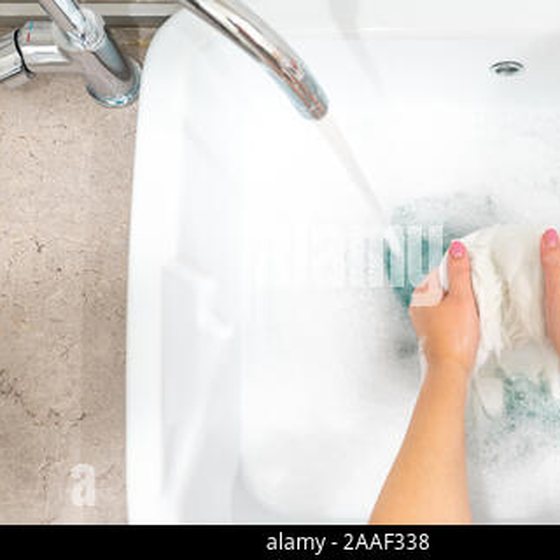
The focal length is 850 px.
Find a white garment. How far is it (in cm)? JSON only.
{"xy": [510, 310], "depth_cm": 83.0}
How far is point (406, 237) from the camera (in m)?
0.91
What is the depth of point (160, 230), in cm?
70.8
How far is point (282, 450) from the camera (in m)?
0.86
